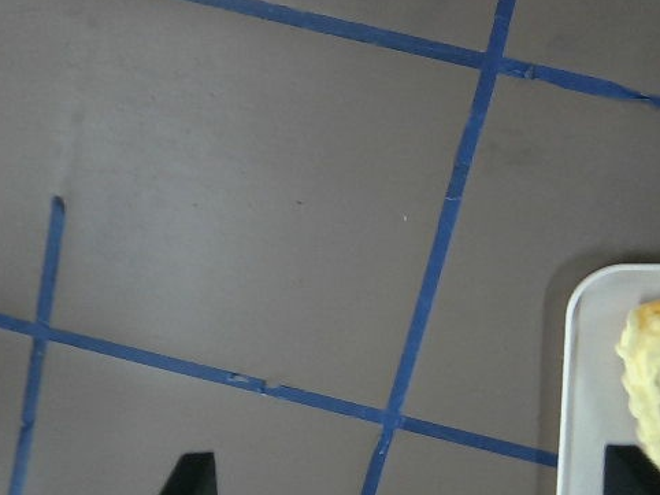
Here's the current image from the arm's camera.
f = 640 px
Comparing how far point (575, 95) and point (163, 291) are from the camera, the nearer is point (575, 95).
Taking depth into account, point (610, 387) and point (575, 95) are 184 millimetres apart.
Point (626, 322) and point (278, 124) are 248 millimetres apart.
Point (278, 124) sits 391 millimetres from the camera.
